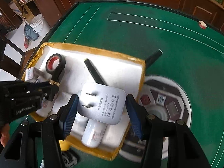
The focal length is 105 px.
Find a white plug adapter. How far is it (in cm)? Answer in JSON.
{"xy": [102, 102], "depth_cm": 10.2}
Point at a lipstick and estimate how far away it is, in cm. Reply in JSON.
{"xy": [55, 82], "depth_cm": 20.1}
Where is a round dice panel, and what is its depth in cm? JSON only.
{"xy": [164, 100], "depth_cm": 18.2}
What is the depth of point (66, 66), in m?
0.258
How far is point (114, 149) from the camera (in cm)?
15.0
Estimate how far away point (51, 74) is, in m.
0.251
